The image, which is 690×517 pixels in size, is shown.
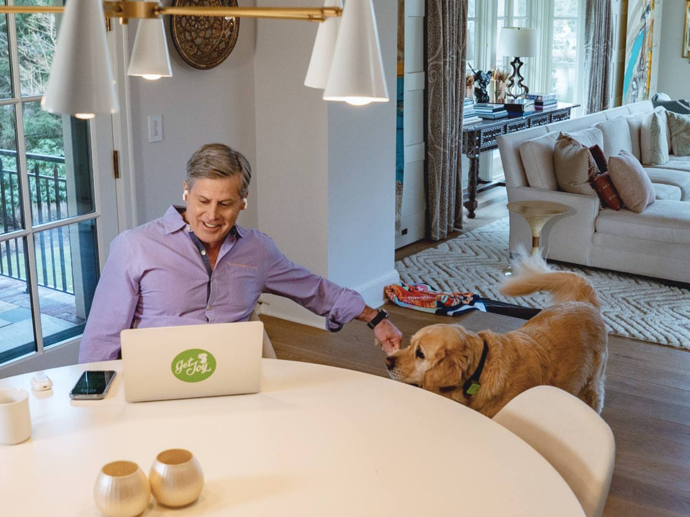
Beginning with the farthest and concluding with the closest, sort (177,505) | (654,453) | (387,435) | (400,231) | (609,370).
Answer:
(400,231), (609,370), (654,453), (387,435), (177,505)

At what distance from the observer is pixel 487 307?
4551 millimetres

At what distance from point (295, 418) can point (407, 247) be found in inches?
164

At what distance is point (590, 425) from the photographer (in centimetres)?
164

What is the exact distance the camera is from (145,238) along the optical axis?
2.28m

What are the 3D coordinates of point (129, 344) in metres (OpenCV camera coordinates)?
(-0.44, 0.18, 1.68)

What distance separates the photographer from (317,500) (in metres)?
1.43

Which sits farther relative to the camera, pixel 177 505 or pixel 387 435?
pixel 387 435

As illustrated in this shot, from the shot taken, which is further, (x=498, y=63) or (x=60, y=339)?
(x=498, y=63)

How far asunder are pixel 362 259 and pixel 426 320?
18.8 inches

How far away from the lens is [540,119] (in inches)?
283

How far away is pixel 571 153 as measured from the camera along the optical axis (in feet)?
17.1

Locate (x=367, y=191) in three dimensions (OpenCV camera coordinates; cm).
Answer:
(12, -36, 437)

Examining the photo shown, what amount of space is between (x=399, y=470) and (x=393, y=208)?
3149 millimetres

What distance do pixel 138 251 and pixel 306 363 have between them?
0.60 metres

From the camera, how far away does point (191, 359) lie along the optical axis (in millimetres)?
1752

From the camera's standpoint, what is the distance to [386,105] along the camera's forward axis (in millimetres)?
4376

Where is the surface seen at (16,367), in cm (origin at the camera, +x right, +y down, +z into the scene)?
(-128, 43, 321)

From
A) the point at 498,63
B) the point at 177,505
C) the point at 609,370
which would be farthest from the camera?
the point at 498,63

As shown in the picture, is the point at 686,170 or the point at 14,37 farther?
the point at 686,170

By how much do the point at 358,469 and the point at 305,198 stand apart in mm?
2710

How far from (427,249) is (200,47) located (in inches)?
101

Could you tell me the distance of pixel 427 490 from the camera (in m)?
1.47
